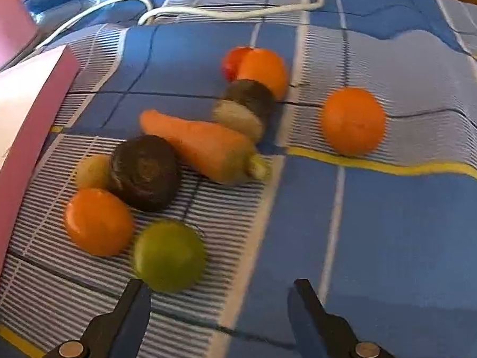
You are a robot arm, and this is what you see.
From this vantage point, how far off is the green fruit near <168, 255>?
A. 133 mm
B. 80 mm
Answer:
A
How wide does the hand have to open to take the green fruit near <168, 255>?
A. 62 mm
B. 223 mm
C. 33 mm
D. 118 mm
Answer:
C
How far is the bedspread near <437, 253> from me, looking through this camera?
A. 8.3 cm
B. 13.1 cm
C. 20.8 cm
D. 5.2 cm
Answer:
B
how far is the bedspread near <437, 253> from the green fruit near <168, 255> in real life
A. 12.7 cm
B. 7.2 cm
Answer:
A
